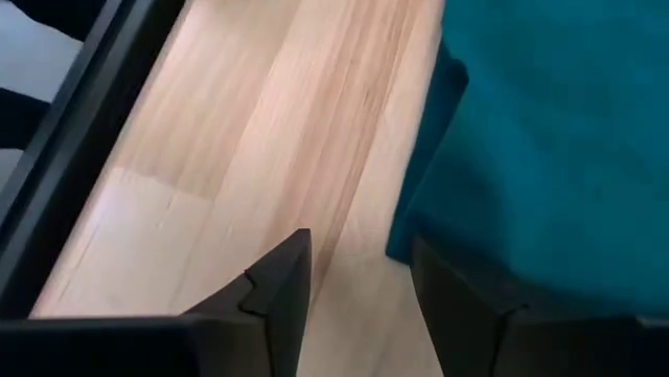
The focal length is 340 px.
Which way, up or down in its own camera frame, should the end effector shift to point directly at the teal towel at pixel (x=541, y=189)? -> Up
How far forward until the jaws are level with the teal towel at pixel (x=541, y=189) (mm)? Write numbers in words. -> Eight millimetres
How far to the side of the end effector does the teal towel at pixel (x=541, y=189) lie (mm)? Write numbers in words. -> Right: fifty-eight millimetres
